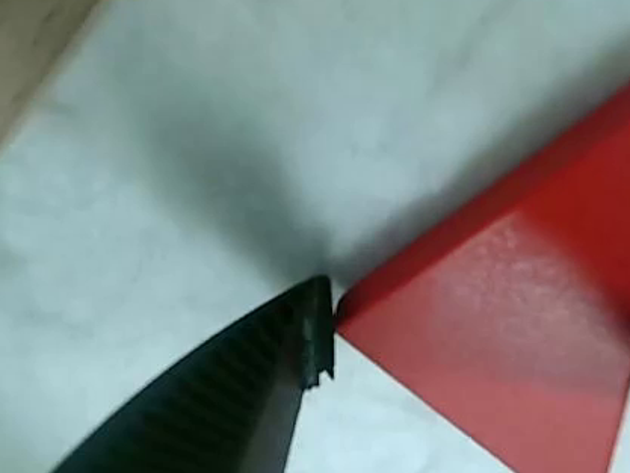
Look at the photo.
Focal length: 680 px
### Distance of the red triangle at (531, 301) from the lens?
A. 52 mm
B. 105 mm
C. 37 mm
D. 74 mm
B

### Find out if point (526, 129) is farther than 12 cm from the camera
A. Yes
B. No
B

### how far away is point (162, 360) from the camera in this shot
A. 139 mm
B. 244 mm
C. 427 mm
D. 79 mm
A

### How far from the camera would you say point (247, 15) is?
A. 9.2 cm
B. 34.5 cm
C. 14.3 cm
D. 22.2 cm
A

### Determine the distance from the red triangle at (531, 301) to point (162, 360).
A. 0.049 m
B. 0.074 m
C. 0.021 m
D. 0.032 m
B

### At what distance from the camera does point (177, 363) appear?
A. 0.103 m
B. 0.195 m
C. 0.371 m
A

